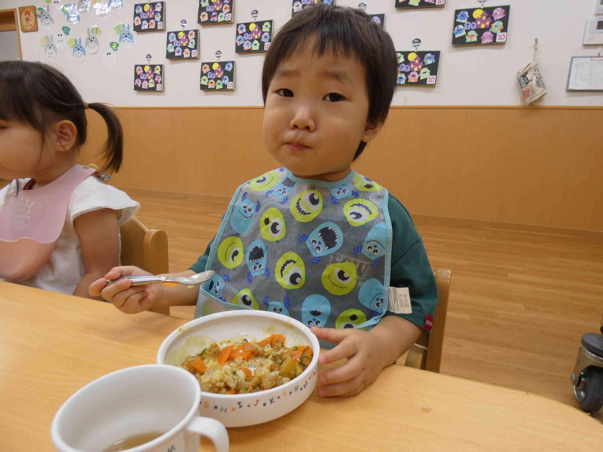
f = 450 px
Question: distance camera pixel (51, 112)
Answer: 70.9 centimetres

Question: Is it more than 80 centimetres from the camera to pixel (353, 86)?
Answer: no

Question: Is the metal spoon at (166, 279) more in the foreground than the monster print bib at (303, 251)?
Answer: yes

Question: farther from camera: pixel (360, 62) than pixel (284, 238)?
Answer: no

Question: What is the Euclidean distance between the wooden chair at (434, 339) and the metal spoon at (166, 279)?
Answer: 33.1 centimetres

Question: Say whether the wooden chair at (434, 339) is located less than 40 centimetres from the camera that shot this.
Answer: no

